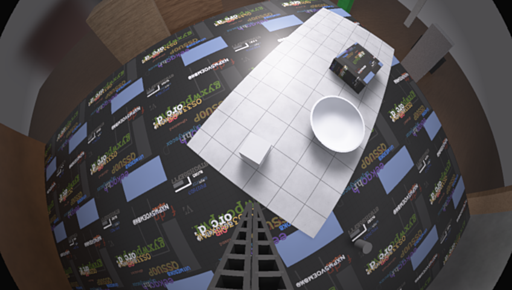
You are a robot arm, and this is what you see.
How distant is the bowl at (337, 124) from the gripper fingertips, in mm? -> Around 240 millimetres.
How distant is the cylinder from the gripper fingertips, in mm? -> Around 224 millimetres.
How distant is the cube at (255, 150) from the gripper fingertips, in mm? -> Around 123 millimetres.
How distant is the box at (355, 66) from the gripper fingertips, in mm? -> Around 349 millimetres.
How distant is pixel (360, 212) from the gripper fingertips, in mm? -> Around 232 millimetres.
